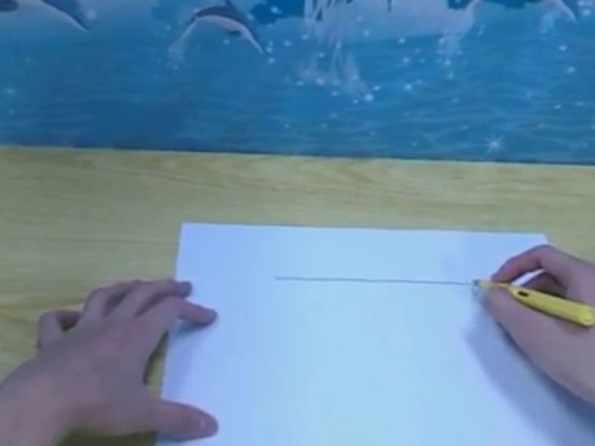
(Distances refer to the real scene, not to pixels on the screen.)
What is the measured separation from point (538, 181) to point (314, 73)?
230 mm

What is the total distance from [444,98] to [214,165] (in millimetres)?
213

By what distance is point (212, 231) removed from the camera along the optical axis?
0.62 m

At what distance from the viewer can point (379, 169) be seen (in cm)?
67.8

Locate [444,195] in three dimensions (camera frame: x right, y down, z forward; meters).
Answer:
(0.125, -0.027, 0.660)

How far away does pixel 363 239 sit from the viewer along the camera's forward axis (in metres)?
0.62

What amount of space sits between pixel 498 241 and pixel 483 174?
83 millimetres

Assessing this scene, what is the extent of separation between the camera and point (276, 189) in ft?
2.15

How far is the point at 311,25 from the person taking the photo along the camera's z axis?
0.55 m

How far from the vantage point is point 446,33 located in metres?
0.57

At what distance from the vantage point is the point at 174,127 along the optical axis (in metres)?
0.65

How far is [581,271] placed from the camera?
0.50 m

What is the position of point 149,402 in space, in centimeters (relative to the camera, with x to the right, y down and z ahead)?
(-9.4, 12.3, 48.1)

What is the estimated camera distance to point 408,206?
64.8cm

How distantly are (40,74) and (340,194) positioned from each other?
0.29 m

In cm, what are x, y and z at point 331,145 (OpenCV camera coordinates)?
(3.1, -7.8, 67.2)

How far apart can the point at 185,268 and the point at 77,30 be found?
0.23 m
